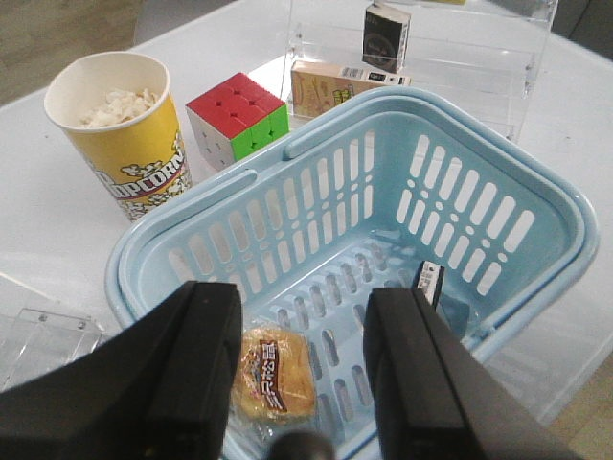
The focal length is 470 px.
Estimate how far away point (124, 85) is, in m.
0.503
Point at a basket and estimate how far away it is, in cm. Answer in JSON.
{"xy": [395, 181], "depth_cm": 49.6}
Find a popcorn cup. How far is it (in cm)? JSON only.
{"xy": [135, 155], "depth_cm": 46.3}
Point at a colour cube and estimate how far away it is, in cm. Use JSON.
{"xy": [237, 117], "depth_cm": 55.3}
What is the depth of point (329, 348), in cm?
47.0
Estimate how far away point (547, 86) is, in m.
0.701
